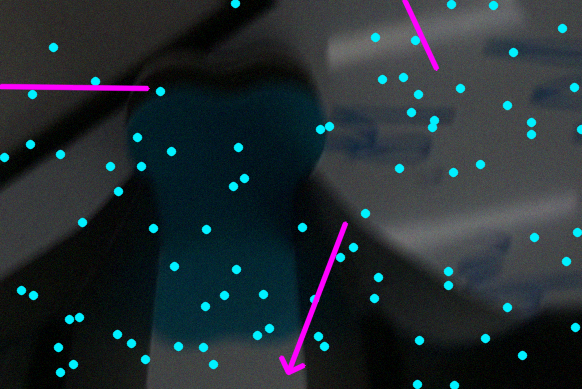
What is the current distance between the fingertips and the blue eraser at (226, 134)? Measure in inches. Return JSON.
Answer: {"result_in": 0.9}
